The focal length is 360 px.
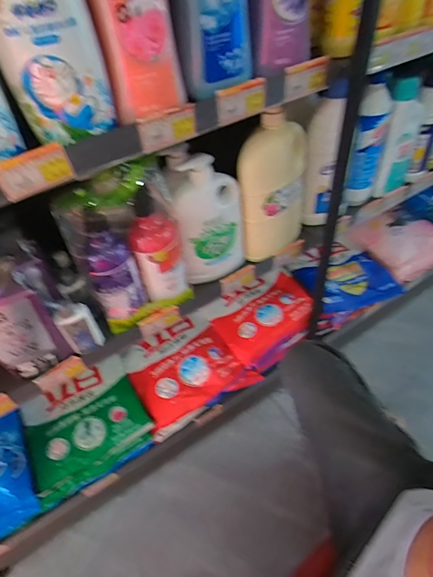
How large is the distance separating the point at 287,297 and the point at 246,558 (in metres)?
0.61

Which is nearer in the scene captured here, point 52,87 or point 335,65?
point 52,87

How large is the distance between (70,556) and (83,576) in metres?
0.07

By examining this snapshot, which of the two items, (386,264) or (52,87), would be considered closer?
(52,87)

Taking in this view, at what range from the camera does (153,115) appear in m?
0.41

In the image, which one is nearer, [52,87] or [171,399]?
[52,87]

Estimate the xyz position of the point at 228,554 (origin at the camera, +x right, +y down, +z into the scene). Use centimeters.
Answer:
(2.6, 60.2, 80.8)

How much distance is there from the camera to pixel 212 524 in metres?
0.84

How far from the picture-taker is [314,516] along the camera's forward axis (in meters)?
0.85

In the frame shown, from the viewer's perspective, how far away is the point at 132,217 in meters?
0.54

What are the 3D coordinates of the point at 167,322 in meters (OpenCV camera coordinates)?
(-0.087, 0.061, 0.644)

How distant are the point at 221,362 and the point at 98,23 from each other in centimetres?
70.8

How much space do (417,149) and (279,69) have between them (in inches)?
18.44

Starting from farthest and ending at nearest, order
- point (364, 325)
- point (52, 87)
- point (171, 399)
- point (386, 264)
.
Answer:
1. point (364, 325)
2. point (386, 264)
3. point (171, 399)
4. point (52, 87)

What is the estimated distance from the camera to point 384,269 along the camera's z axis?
980 millimetres

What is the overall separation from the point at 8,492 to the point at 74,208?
0.58m

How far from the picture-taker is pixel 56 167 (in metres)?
0.39

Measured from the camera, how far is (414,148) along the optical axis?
76.9 cm

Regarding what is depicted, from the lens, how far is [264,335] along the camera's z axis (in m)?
0.88

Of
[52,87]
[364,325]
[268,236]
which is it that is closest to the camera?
[52,87]

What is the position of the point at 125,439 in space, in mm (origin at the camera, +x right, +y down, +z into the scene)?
(-198, 328, 776)

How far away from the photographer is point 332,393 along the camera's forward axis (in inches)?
23.21

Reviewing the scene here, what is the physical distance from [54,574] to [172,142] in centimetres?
96.9
